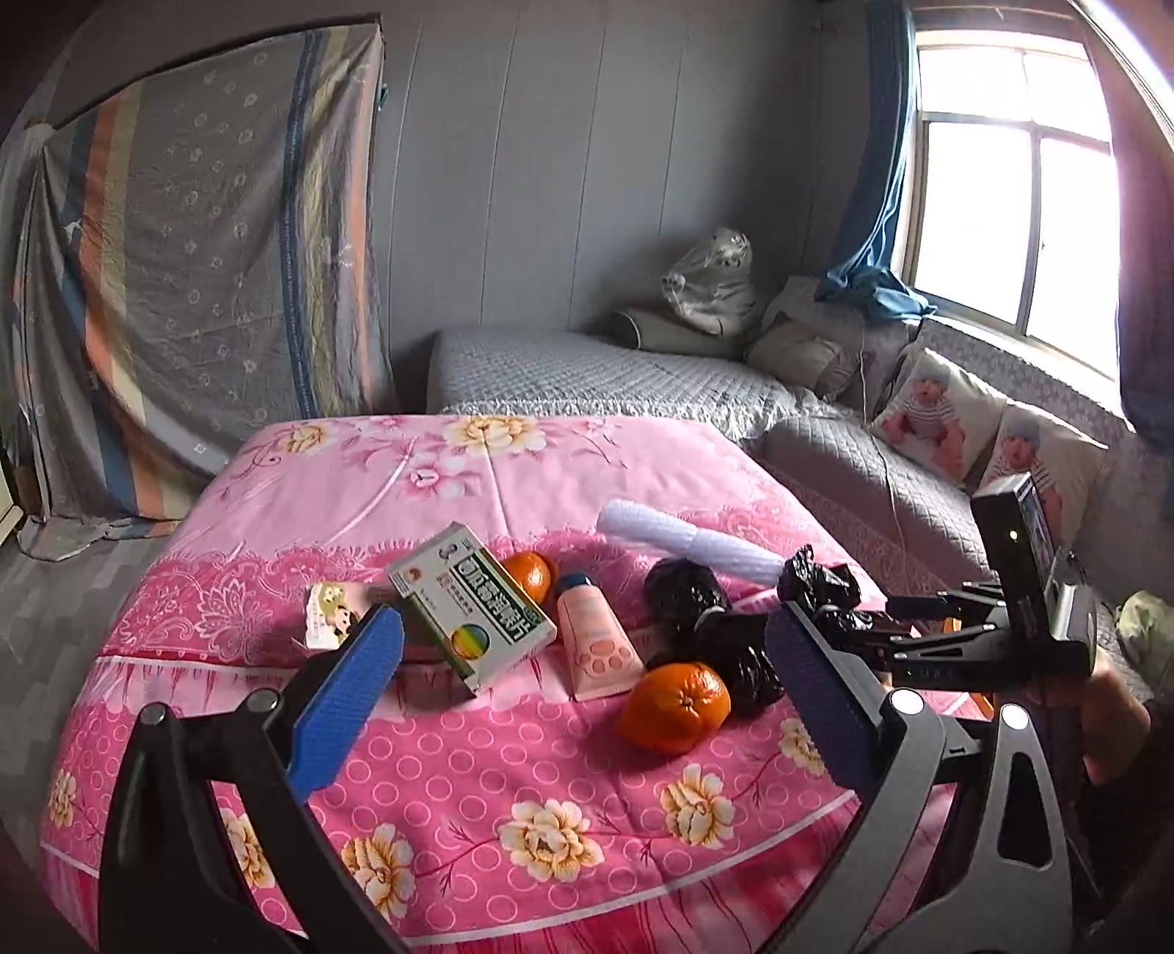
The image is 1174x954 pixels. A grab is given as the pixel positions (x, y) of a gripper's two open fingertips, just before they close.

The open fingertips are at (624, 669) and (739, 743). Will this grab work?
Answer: Yes

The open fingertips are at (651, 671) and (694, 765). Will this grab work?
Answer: Yes

